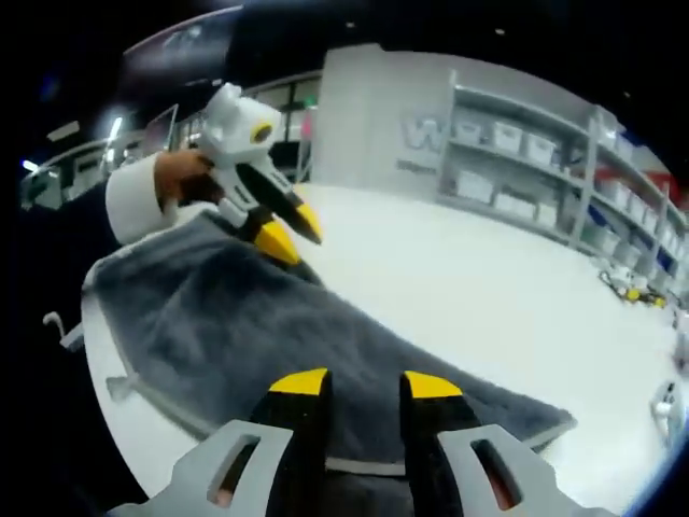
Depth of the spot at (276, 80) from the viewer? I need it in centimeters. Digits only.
282.6
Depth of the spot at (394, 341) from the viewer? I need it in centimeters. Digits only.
18.1
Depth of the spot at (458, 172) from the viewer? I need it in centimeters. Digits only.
202.1
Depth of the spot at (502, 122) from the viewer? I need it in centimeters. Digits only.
177.7
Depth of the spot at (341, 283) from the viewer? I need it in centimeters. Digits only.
28.5
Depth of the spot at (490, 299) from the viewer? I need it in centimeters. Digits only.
28.5
